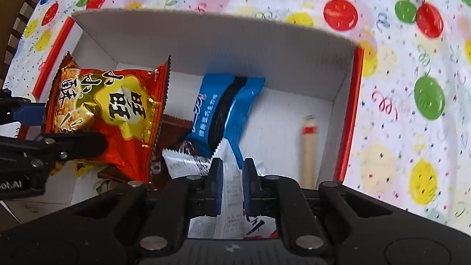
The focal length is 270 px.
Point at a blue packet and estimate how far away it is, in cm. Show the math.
Location: (225, 97)
Edges: (194, 107), (246, 121)
Apparent size = √((246 − 194)² + (121 − 107)²) = 54 px
Actual size ≈ 5.2 cm
Depth = focal length × actual size ÷ apparent size = 270 × 5.2 ÷ 54 = 26.0 cm
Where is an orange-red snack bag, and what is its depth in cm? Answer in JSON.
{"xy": [123, 105], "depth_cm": 17.4}
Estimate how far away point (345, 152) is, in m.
0.146
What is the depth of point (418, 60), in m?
0.258
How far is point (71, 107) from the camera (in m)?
0.163
